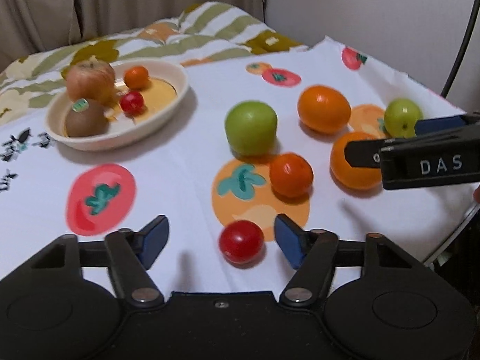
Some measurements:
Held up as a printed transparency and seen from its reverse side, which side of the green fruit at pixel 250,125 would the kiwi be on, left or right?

Right

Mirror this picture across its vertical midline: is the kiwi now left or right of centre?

Right

